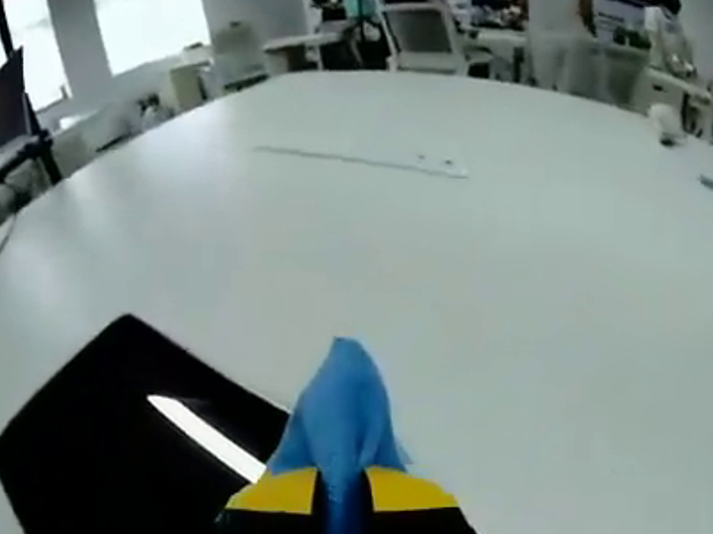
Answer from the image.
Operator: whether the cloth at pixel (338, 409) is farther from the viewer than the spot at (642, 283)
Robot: no
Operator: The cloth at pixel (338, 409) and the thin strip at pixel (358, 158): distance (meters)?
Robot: approx. 0.362 m
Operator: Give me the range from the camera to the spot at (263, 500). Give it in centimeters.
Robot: approx. 7.8 cm
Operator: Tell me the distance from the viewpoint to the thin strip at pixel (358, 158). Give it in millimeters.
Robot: approx. 436 mm
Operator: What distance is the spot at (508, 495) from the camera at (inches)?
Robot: approx. 5.3 in
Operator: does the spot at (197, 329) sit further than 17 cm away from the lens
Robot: yes
